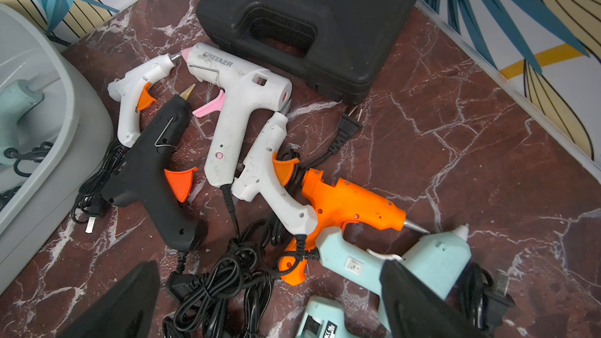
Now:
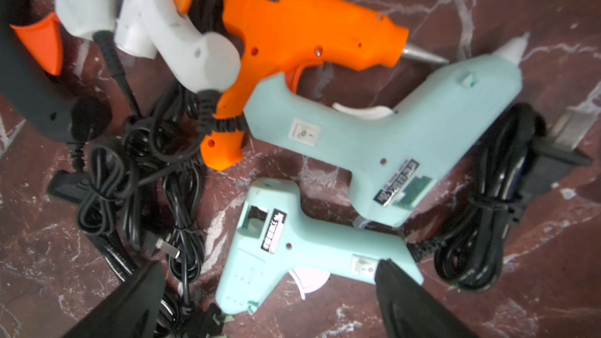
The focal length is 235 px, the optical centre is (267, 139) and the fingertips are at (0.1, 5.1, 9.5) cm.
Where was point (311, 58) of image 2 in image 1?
[352, 219]
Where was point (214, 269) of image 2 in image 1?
out of view
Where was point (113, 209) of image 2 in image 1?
[208, 309]
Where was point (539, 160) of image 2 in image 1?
[489, 301]
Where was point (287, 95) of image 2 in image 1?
[344, 242]
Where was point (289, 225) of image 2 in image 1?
[338, 336]
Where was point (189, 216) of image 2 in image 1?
[258, 323]
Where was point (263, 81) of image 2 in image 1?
[329, 231]
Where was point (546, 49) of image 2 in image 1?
[481, 232]
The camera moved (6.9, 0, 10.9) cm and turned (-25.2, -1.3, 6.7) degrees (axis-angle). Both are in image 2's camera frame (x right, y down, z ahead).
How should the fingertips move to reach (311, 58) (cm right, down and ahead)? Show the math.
In image 1: (352, 219)
Lens distortion: small
Corrected for the turn = (352, 219) rotated by (25.2, 1.3, -6.7) degrees = (357, 103)
Parallax in x = 357 - 311 = 46 px
Pixels from centre = 357 - 267 = 90 px
Depth = (focal length * move right - pixels from centre * move ahead) / parallax = (235 * 6.9 - 90 * 10.9) / 46 = (1621.5 - 981) / 46 = 640.5 / 46 = 13.9 cm
Right of the camera: about 2.6 cm
Down from the camera: about -4.5 cm
From the fingertips = (right, down, depth) - fingertips = (2.6, -4.5, 13.9) - (0.1, 5.1, 9.5) = (2.5, -9.6, 4.4) cm
Between the fingers? no
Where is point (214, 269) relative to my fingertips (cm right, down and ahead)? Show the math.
In image 1: out of view, so can't triangulate
Estimated depth: about 19.7 cm
Right of the camera: about -4.4 cm
Down from the camera: about 10.2 cm
From the fingertips = (right, down, depth) - fingertips = (-4.4, 10.2, 19.7) - (0.1, 5.1, 9.5) = (-4.5, 5.1, 10.2) cm
Between the fingers? no
